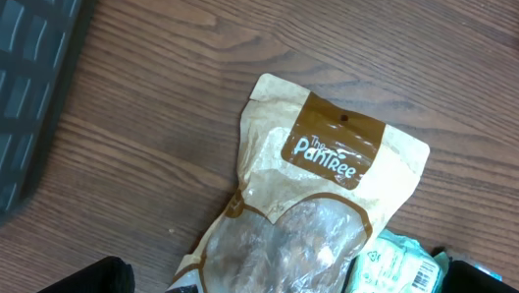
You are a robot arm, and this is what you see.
* **the Pantree pouch at pixel (329, 165) lateral offset from jaws:** right by 0.036 m
